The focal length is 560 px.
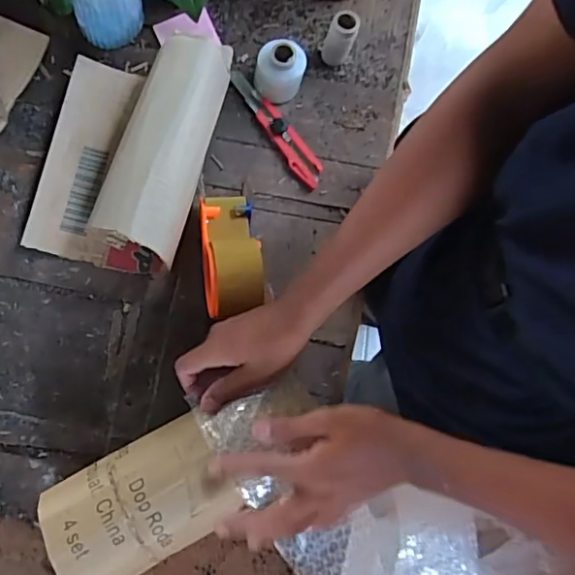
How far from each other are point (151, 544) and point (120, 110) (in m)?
0.50

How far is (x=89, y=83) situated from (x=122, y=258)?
0.766 ft

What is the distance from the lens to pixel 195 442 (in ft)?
1.72

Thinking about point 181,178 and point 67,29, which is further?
point 67,29

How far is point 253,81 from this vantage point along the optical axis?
0.74 metres

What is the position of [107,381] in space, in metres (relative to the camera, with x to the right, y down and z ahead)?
(-0.207, 0.106, 0.616)

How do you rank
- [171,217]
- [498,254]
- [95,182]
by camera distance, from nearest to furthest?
[498,254], [171,217], [95,182]

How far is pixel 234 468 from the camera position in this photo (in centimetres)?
49.2

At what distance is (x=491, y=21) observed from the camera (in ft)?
5.27

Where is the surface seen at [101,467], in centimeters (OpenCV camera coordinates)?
(-18.1, 17.3, 52.5)

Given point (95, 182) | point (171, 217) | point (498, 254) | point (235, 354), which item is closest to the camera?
point (498, 254)

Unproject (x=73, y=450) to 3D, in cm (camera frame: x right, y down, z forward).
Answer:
(-23.7, 17.8, 59.2)

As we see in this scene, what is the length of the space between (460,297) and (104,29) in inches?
20.98

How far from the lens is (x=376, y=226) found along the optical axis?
0.48m

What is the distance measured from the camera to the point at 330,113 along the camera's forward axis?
751 mm

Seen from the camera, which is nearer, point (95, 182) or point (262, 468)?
point (262, 468)

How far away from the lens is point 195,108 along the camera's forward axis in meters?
0.61

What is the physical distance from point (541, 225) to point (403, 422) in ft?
0.61

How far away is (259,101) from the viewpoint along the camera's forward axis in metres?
0.72

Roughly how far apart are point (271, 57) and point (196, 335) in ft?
1.15

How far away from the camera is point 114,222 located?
1.858 feet

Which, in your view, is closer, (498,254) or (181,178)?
(498,254)

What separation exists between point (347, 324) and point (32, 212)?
390 mm
